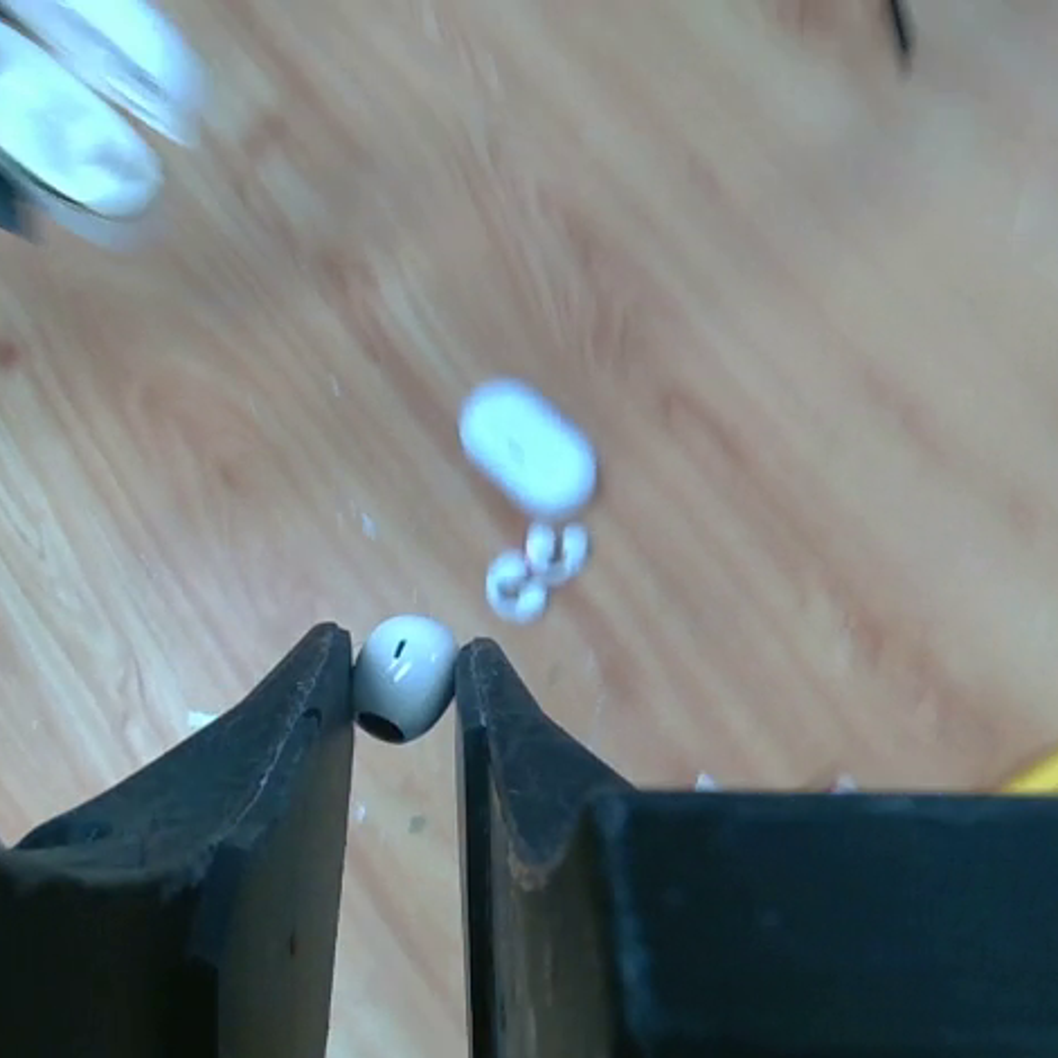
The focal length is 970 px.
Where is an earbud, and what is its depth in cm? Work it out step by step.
Pixel: (401, 669)
Edge pixels: (406, 615), (406, 741)
Apparent size = 741 - 615 = 126 px
Actual size ≈ 1.8 cm
Depth = focal length * actual size / apparent size = 970 * 1.8 / 126 = 13.9 cm
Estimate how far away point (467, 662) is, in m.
0.132
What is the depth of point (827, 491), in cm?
43.7
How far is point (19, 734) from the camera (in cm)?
43.0
